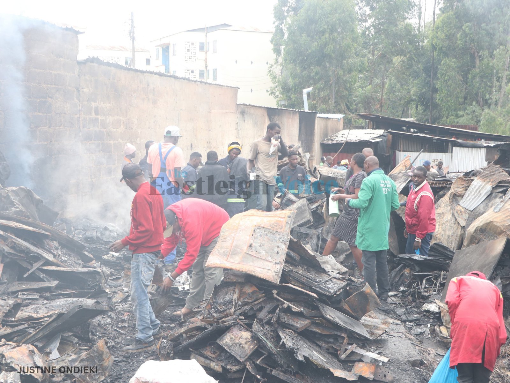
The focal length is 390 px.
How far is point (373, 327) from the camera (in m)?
4.785
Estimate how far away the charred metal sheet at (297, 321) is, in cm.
408.6
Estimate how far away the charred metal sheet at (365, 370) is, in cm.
381.6
